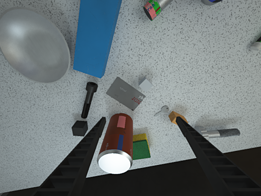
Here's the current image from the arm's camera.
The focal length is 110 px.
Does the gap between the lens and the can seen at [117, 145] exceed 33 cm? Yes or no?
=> No.
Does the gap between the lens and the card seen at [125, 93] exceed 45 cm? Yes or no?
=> No.
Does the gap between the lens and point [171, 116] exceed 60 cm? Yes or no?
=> No.
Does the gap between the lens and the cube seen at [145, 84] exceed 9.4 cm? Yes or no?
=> Yes.
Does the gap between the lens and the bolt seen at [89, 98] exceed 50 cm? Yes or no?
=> No.
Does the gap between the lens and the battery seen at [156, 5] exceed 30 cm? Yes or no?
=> No.
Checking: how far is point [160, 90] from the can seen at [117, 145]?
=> It comes to 15.7 cm.
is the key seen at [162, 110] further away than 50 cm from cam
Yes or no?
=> No.
